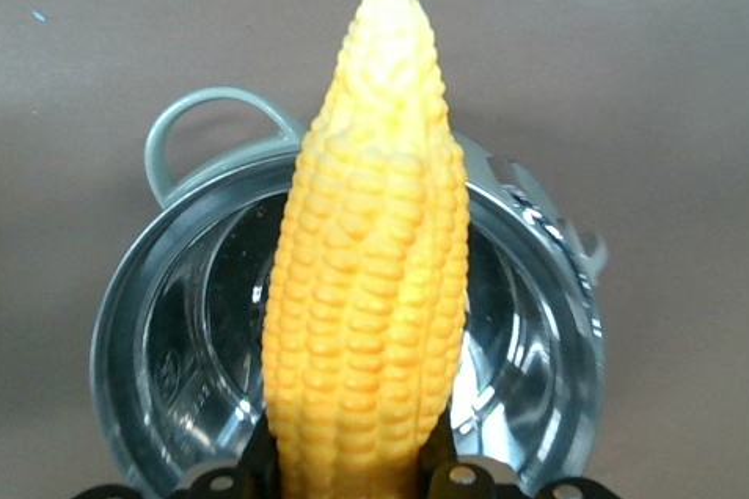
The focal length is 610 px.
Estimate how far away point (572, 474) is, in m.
0.293
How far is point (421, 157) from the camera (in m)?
0.127
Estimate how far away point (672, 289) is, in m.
0.402
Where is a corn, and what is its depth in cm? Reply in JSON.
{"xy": [365, 317], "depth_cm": 12.7}
